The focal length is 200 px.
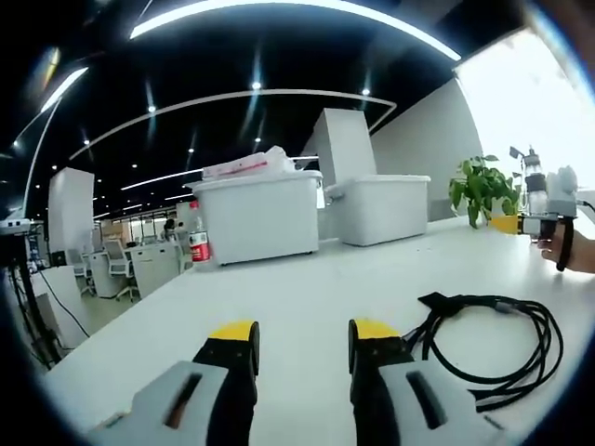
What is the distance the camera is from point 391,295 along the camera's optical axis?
25.2 cm

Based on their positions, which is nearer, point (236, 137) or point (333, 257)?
point (333, 257)

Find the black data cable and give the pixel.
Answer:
(497, 339)

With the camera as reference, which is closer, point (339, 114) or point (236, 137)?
point (339, 114)

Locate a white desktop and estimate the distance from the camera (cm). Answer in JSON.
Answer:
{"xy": [307, 297], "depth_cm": 29.7}

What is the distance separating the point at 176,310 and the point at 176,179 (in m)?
5.549

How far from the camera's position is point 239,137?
11.967 ft

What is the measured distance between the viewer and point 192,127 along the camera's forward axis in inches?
112.54

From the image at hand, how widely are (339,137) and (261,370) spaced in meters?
3.054

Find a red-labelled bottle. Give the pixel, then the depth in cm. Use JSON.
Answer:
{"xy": [197, 249], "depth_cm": 54.1}

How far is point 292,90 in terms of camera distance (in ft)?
7.527

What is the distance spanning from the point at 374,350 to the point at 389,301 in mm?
191

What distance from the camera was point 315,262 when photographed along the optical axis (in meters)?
0.526

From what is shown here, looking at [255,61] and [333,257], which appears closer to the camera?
[333,257]

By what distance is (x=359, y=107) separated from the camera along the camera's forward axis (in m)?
3.007

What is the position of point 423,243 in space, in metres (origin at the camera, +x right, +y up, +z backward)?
(0.376, -0.054, -0.544)

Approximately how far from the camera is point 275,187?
0.592 metres

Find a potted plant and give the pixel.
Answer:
(479, 190)

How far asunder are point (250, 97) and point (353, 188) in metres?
2.822

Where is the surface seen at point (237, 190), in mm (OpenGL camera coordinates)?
(-207, 112, -569)

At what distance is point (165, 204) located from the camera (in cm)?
452.1
